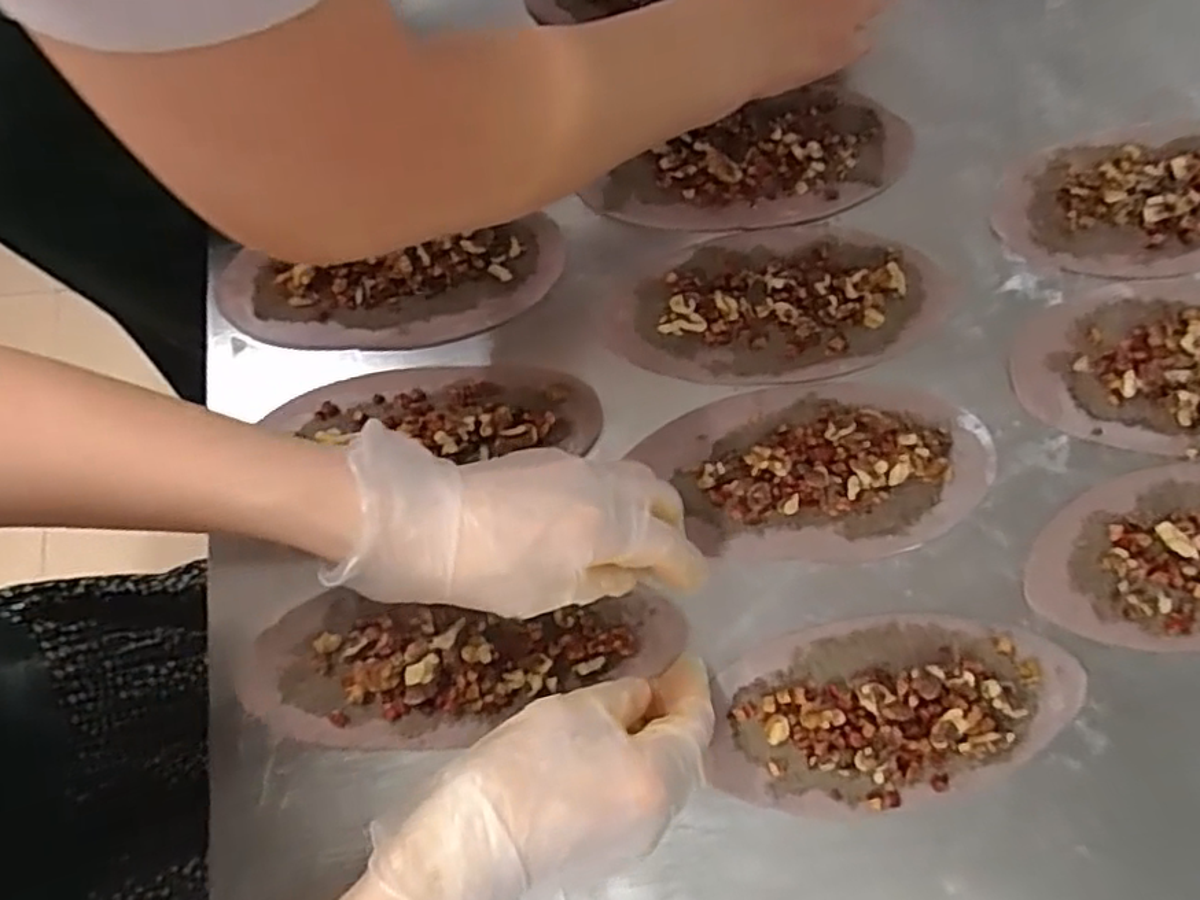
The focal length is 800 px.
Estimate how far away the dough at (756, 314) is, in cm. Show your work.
Opposite edges: (603, 325), (952, 289)
Actual size: about 18.9 cm
Apparent size = sqrt((952 - 603)^2 + (325 - 289)^2) = 351 px
Depth = focal length * actual size / apparent size = 800 * 18.9 / 351 = 43.1 cm
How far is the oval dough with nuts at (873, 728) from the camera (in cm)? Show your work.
Opposite edges: (710, 747), (1085, 671)
Actual size: about 18.6 cm
Apparent size = sqrt((1085 - 710)^2 + (747 - 671)^2) = 383 px
Depth = focal length * actual size / apparent size = 800 * 18.6 / 383 = 38.9 cm
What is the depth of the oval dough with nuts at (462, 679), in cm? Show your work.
Opposite edges: (247, 655), (678, 658)
Actual size: about 21.4 cm
Apparent size = sqrt((678 - 247)^2 + (658 - 655)^2) = 431 px
Depth = focal length * actual size / apparent size = 800 * 21.4 / 431 = 39.7 cm
